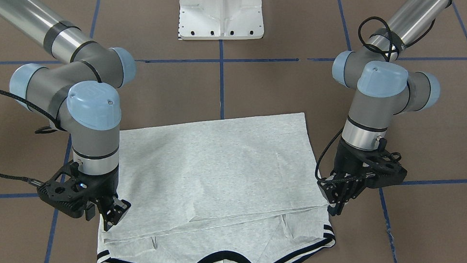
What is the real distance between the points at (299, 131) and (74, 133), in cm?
55.2
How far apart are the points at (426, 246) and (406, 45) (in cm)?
47.2
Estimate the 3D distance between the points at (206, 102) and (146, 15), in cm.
38.3
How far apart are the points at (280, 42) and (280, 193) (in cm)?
49.1
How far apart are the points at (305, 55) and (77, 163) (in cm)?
72.0
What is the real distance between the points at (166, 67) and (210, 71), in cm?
13.1
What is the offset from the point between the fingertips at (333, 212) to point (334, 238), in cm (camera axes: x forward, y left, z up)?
3.3, -1.0, -6.6
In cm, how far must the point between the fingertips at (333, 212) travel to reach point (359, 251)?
13.1
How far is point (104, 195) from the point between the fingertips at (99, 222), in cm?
13.5
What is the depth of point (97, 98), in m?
0.502
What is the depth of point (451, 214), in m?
0.836
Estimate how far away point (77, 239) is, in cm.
76.9
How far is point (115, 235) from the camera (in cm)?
75.4
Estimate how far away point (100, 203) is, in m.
0.644
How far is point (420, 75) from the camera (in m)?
0.636
